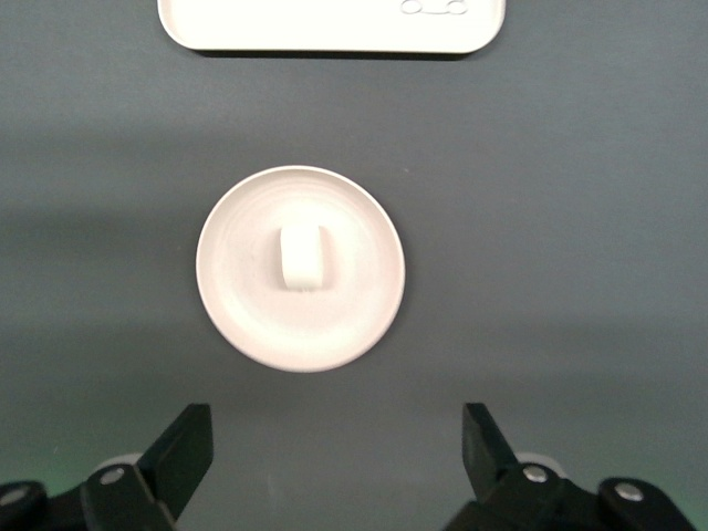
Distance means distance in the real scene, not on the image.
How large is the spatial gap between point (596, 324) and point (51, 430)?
1.937 feet

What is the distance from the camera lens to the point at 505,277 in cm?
42.6

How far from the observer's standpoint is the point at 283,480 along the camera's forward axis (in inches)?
18.52

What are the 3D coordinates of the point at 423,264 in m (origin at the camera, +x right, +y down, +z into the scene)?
(0.066, -0.002, 0.426)

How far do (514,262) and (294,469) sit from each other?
0.323 m

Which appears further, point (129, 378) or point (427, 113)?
point (129, 378)

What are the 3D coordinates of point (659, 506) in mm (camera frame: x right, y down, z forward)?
(65, 51, 91)

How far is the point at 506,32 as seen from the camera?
1.265ft

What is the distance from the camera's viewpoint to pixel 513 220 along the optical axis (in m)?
0.416

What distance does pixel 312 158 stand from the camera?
410 millimetres

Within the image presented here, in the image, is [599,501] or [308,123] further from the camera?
[308,123]

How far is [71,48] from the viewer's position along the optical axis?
394mm

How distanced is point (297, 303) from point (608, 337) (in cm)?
32.0

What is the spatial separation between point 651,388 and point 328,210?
0.383m

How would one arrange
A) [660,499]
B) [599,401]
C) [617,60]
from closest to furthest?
1. [660,499]
2. [617,60]
3. [599,401]

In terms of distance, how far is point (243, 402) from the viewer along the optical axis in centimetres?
45.6

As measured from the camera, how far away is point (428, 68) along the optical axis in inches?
15.46

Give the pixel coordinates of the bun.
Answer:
(300, 257)
